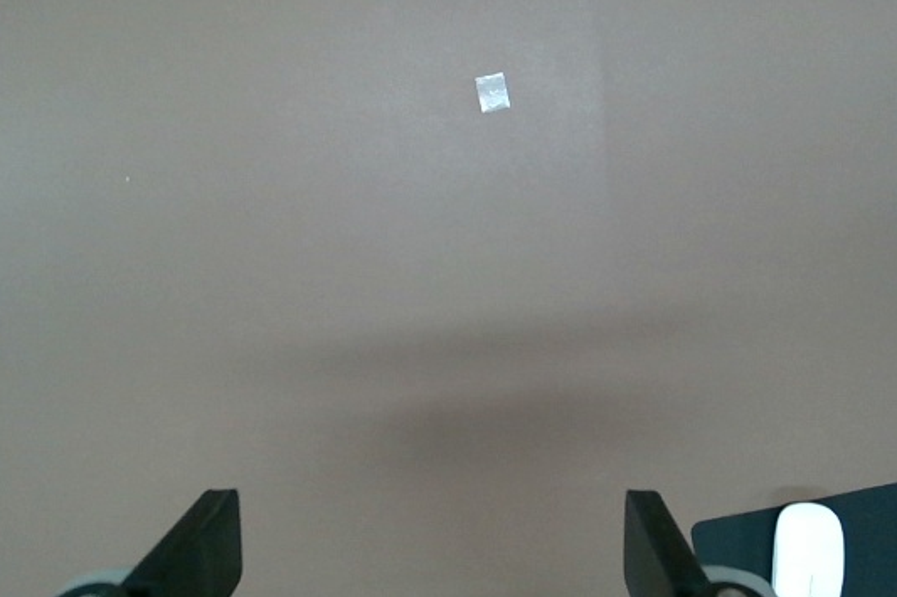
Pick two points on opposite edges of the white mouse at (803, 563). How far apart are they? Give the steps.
Real span ~ 5.8 cm
Edge pixels: (773, 563), (843, 563)
Apparent span = 843 - 773 = 70 px
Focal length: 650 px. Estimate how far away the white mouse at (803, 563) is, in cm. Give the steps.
Depth = focal length * real span / apparent span = 650 * 5.8 / 70 = 53.9 cm
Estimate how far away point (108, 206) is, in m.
0.577
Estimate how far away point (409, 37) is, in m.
0.552
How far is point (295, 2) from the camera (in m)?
0.553
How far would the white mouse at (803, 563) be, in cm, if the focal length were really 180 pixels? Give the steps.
Depth = focal length * real span / apparent span = 180 * 5.8 / 70 = 14.9 cm
